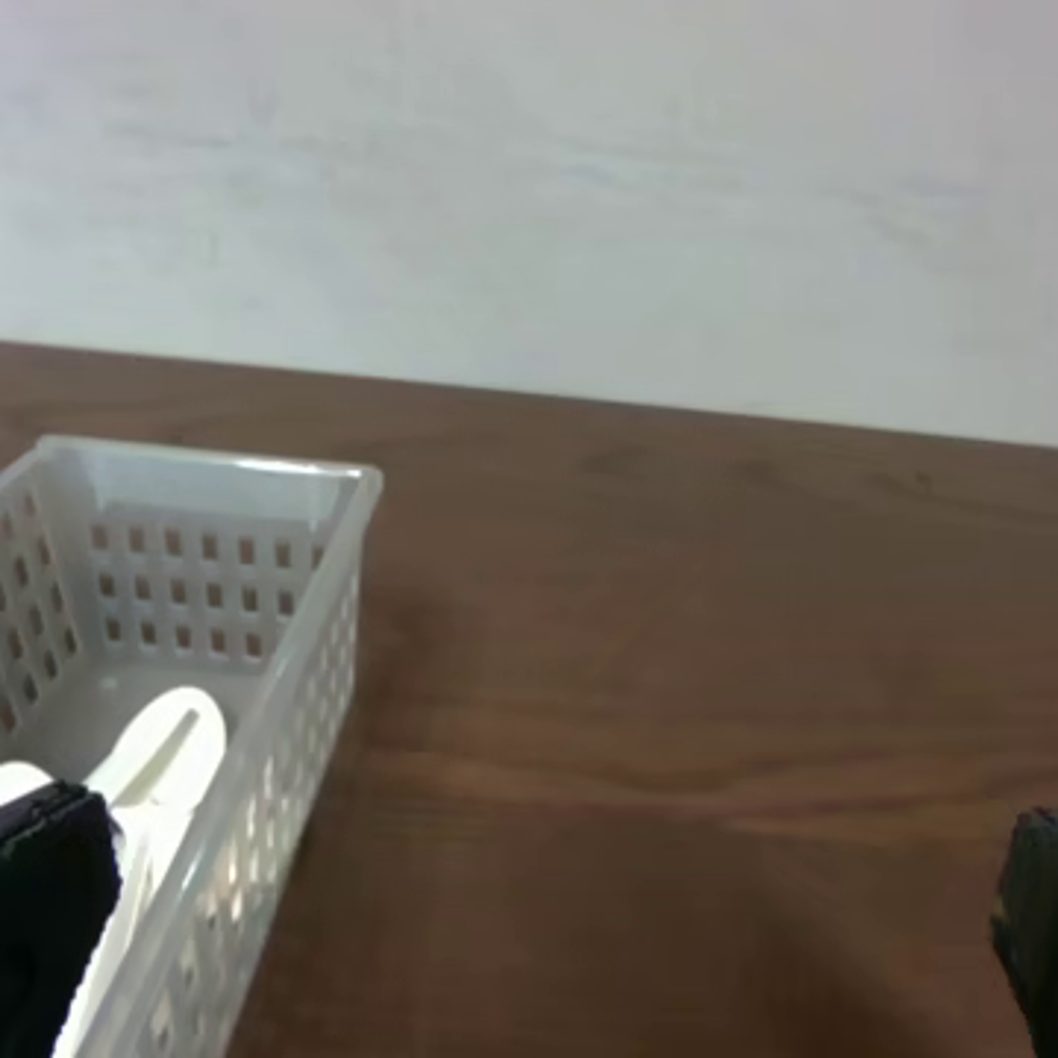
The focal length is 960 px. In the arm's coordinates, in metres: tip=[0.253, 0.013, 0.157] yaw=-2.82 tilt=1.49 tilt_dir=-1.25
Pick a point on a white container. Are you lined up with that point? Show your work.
White container: at (142, 568)
Spot straight below the gripper: below the image
Offset right in the image ≈ -0.147 m
Offset up in the image ≈ 0.229 m
Image right, in the arm's axes = (cos(yaw), sin(yaw)) = (cos(-2.82), sin(-2.82)) = (-0.949, -0.316)
Image up, in the arm's axes = (-sin(yaw), cos(yaw)) = (0.316, -0.949)
Move = offset right × image right + offset up × image up = -0.147 × (-0.949, -0.316) + 0.229 × (0.316, -0.949) = (0.212, -0.171) m
Goal = tip + move = (0.253, 0.013) + (0.212, -0.171) = (0.465, -0.158) m
Length of the move = √(0.212² + (-0.171)²) = 0.272 m
Lined up (within 0.02 m)? 0.272 ≥ 0.02, so no
